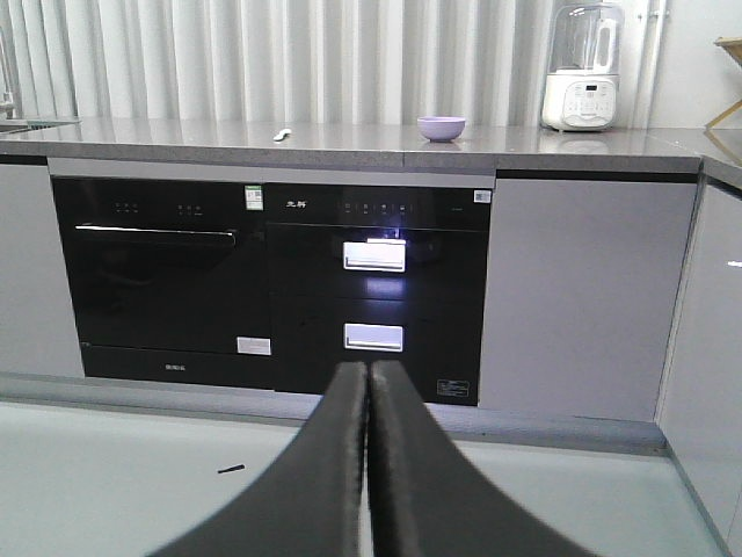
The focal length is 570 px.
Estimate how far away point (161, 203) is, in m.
1.519
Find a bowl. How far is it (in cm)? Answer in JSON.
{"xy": [438, 128], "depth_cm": 155.8}
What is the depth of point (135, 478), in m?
1.492
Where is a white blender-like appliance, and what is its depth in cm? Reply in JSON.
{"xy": [581, 93], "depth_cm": 174.4}
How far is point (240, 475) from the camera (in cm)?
151.1
